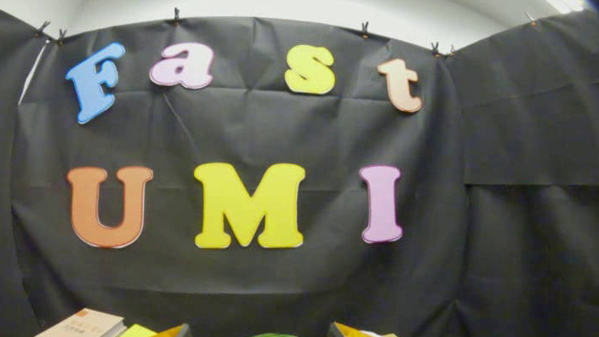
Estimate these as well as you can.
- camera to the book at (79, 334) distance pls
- 404 mm
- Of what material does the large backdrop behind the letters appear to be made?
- Creased fabric
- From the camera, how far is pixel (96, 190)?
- 755 mm
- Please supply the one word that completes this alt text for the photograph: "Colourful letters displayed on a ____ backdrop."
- black
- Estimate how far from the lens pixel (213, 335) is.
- 715 mm
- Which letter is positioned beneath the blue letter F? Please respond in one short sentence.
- The orange letter U is beneath the blue letter F.
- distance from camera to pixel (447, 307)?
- 944 mm
